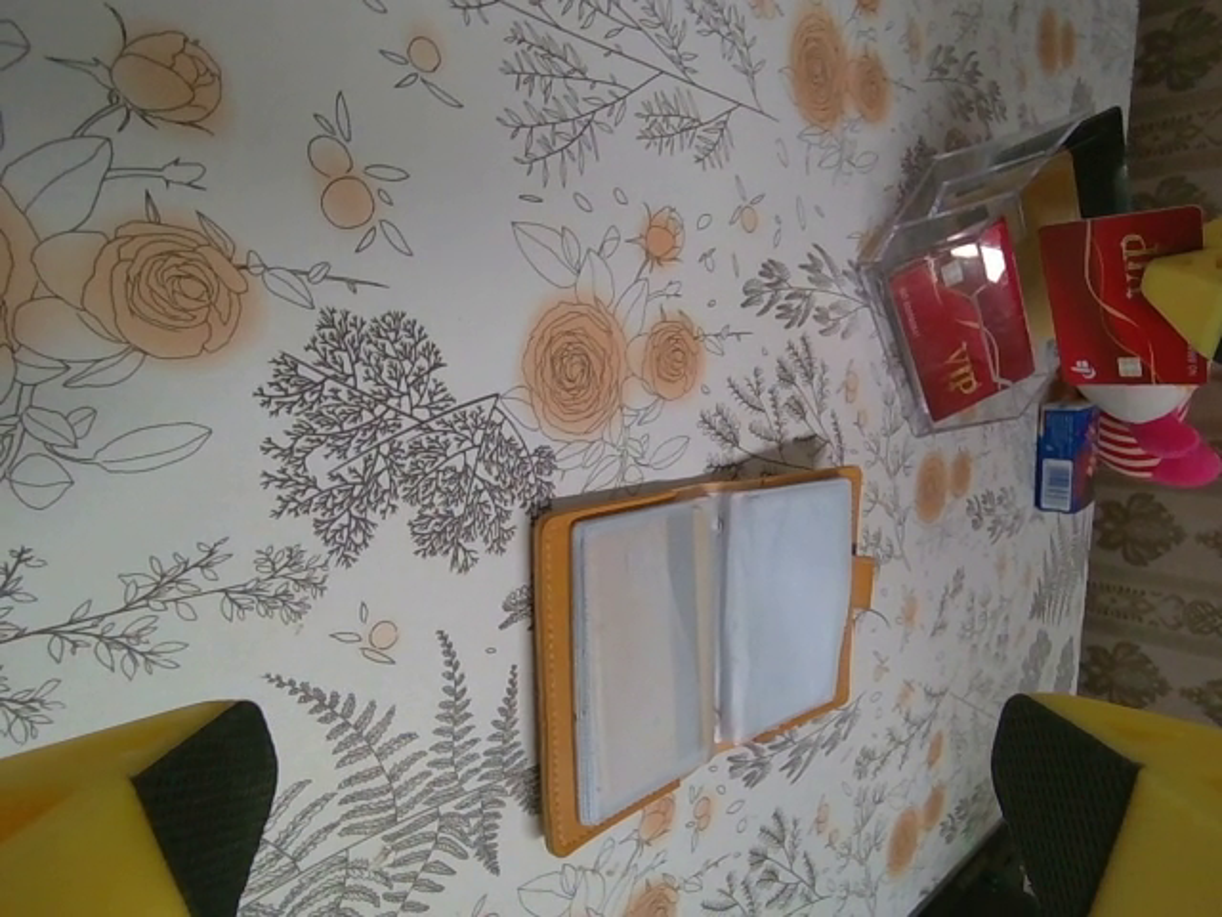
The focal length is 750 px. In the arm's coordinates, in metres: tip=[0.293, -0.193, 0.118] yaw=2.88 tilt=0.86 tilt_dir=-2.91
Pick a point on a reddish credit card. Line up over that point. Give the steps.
Reddish credit card: pixel (1114, 339)
Where the gripper would land: (301, 589)
Offset right in the image: about 0.310 m
Offset up in the image: about 0.064 m
Image right, in the arm's axes = (cos(yaw), sin(yaw)) = (cos(2.88), sin(2.88)) = (-0.966, 0.259)
Image up, in the arm's axes = (-sin(yaw), cos(yaw)) = (-0.259, -0.966)
Move = offset right * image right + offset up * image up = 0.310 * (-0.966, 0.259) + 0.064 * (-0.259, -0.966) = (-0.316, 0.018) m
Target = tip + move = (0.293, -0.193) + (-0.316, 0.018) = (-0.023, -0.175) m
Distance to move = sqrt((-0.316)^2 + 0.018^2) = 0.317 m
Already lined up (within 0.02 m)? 0.317 >= 0.02, so no
